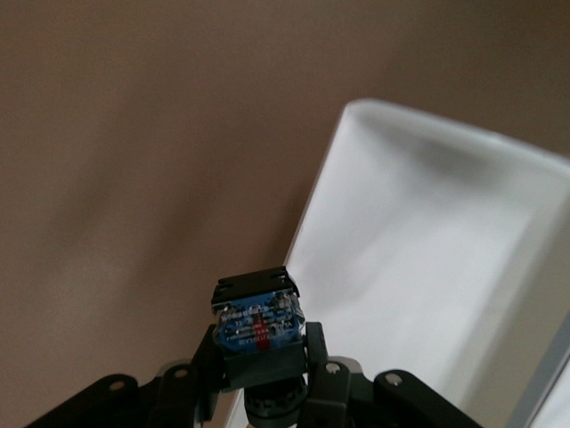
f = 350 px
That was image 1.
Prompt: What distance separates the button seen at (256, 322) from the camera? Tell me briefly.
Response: The button seen at (256, 322) sits about 136 millimetres away.

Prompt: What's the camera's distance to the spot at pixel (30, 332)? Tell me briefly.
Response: It's about 451 millimetres away.

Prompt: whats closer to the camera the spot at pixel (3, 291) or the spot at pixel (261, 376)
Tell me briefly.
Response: The spot at pixel (261, 376) sits closer.

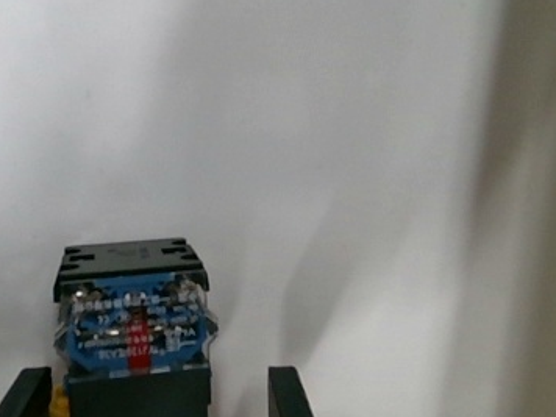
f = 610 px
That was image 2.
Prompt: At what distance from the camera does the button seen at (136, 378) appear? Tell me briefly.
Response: Roughly 124 millimetres from the viewpoint.

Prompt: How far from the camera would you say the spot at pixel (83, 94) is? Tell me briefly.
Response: I'd estimate 146 millimetres.

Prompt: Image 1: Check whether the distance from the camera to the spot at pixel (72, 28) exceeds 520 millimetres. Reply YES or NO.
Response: NO

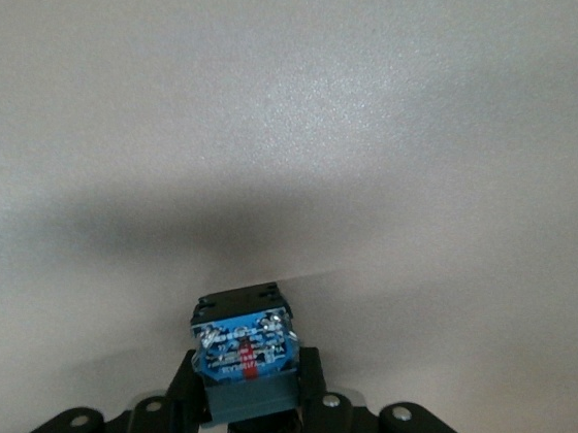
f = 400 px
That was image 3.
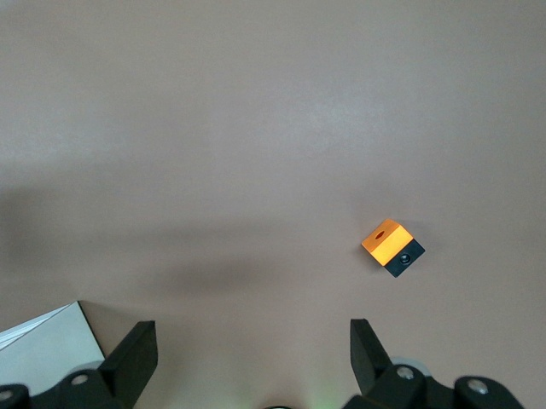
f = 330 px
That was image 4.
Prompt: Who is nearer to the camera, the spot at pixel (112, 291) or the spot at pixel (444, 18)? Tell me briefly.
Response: The spot at pixel (444, 18) is nearer.

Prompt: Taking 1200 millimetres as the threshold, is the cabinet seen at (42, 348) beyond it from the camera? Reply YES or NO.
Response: NO

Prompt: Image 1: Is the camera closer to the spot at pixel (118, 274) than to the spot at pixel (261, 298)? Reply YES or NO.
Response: NO

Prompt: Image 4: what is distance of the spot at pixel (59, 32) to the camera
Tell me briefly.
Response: The camera is 605 millimetres from the spot at pixel (59, 32).

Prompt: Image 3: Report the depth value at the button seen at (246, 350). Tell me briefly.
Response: That's 142 millimetres.

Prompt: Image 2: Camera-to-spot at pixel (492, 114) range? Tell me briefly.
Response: That's 178 millimetres.

